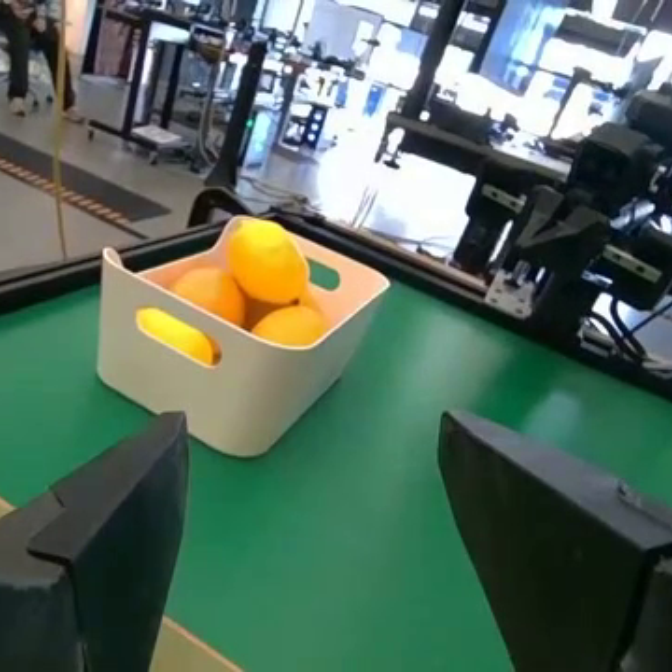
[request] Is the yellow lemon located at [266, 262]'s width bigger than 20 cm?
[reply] Nope.
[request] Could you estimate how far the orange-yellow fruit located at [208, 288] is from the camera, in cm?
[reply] The orange-yellow fruit located at [208, 288] is at a depth of 41.1 cm.
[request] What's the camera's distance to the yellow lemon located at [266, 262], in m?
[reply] The yellow lemon located at [266, 262] appears at a camera distance of 0.414 m.
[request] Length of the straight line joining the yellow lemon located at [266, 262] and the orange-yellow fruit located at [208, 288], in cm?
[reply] The estimated distance from the orange-yellow fruit located at [208, 288] to the yellow lemon located at [266, 262] is 4.3 cm.
